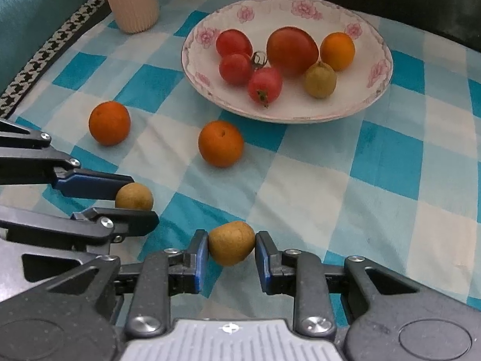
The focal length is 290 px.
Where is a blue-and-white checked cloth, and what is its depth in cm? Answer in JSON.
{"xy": [427, 183], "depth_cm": 17.6}
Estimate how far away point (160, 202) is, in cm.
19.7
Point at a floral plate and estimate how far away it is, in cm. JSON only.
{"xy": [364, 80], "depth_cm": 21.5}
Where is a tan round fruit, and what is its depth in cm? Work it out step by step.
Pixel: (231, 241)
Opposite edges: (223, 225), (241, 261)
Span in the image = sqrt((241 - 223)^2 + (261 - 225)^2) = 40 px
True span: about 1.9 cm
Depth = focal length * true span / span in the image = 290 * 1.9 / 40 = 13.8 cm
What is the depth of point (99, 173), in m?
0.163
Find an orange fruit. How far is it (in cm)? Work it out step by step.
Pixel: (220, 140)
Opposite edges: (198, 139), (243, 148)
Span in the image = sqrt((243 - 198)^2 + (148 - 139)^2) = 46 px
True span: about 3.1 cm
Depth = focal length * true span / span in the image = 290 * 3.1 / 46 = 19.5 cm
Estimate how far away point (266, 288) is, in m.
0.097
